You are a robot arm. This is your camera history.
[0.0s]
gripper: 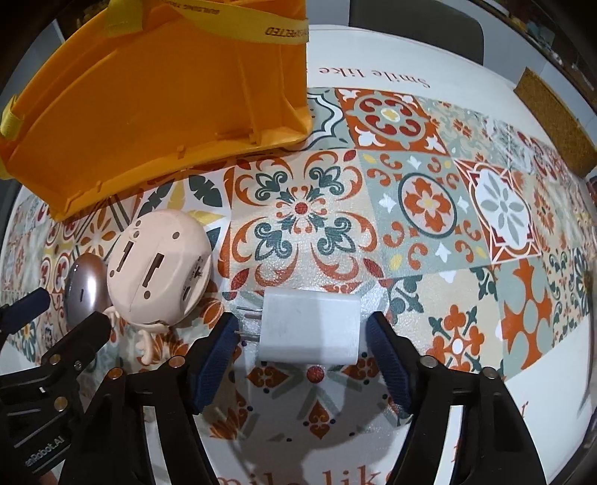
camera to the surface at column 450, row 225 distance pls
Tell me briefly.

Roughly 14.0 cm.

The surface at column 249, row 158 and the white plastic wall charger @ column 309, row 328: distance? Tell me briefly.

It's about 13.0 cm.

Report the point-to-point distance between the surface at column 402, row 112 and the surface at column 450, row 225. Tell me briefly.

Approximately 12.7 cm.

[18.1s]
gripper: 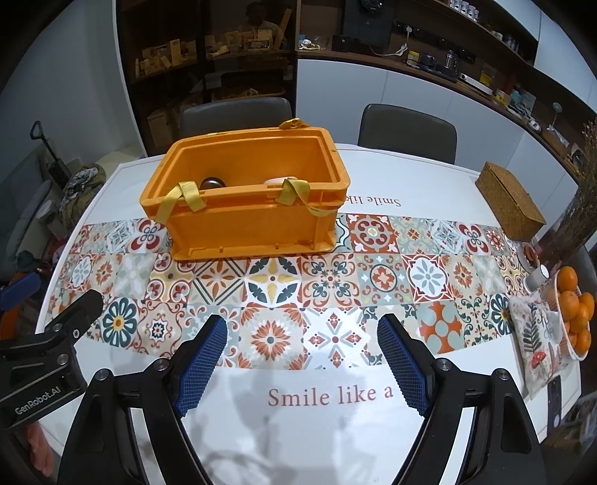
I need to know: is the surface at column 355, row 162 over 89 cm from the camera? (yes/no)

No.

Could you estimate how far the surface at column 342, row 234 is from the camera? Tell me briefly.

Close to 42.4 cm.

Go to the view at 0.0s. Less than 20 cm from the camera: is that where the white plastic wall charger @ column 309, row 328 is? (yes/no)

Yes.

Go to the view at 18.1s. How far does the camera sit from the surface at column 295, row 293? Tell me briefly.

That's 35.2 cm.

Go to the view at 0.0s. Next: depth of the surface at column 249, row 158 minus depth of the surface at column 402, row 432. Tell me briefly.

The surface at column 249, row 158 is 6.0 cm farther back.

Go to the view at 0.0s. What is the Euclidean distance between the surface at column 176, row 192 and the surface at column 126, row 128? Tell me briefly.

It comes to 6.6 cm.

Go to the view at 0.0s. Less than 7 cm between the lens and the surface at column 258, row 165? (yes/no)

No.

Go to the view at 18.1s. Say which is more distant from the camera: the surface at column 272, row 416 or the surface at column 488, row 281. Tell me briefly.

the surface at column 488, row 281

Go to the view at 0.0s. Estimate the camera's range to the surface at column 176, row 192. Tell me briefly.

Approximately 15.3 cm.

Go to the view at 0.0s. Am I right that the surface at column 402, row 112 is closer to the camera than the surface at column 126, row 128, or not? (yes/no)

No.

